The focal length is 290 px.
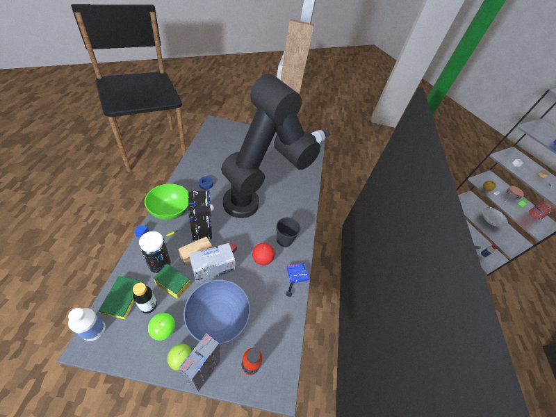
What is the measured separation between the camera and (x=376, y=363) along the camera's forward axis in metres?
0.985

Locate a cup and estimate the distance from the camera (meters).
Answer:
(287, 230), 1.035 meters

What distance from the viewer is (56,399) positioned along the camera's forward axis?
1.149 meters

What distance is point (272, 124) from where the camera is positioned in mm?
842

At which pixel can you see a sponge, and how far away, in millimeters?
(119,298), 800 millimeters

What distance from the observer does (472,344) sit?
584 millimetres

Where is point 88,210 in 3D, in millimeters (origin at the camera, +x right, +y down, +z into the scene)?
(-1137, 15, 1716)

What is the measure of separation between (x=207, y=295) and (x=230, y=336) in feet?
0.448

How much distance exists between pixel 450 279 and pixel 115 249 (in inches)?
62.82

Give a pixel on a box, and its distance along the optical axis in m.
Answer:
(297,273), 0.932 m

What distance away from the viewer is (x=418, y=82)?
245.1 centimetres

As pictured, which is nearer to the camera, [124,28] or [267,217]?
[267,217]

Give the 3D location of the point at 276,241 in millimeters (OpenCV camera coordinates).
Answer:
(-4, 118, 1024)

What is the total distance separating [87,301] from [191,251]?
2.887 ft

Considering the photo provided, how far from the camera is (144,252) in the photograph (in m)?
0.792

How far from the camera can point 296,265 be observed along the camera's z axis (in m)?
0.949

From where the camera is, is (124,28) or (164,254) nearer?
(164,254)

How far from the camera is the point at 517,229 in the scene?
2.156m

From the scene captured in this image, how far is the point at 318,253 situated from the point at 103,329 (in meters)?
1.233
